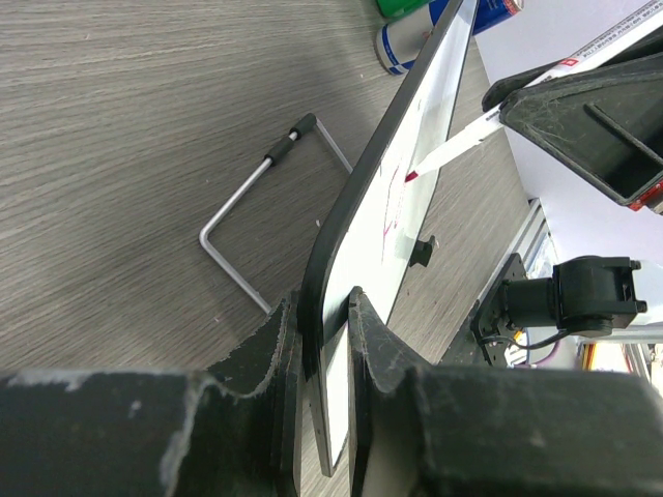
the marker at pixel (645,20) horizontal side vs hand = right
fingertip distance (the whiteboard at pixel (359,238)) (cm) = 2.9
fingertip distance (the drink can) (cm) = 35.3
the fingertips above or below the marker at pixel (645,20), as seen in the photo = below
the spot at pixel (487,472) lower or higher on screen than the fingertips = lower
